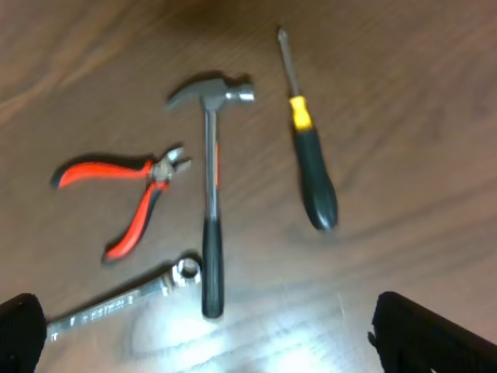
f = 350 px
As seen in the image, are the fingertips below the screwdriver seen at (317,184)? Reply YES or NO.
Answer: YES.
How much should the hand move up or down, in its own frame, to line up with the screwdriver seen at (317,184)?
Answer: Move the gripper 2.7 cm down.
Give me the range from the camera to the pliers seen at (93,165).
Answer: About 26.7 cm from the camera.
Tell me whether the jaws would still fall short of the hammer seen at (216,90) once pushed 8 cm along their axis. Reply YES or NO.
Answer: YES.
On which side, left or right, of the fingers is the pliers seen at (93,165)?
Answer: Left for the pliers seen at (93,165).
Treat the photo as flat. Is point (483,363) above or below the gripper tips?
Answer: Point (483,363) appears below the gripper tips in the photo.
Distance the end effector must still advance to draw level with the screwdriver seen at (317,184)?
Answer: Still 16.0 cm.
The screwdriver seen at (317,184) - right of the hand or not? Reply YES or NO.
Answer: YES.
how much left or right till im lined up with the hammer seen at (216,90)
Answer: 0.9 cm right, approximately.
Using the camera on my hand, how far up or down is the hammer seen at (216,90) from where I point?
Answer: Moving 3.4 cm up aligns it.
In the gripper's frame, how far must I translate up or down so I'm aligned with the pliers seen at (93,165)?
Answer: Move 2.1 cm down.
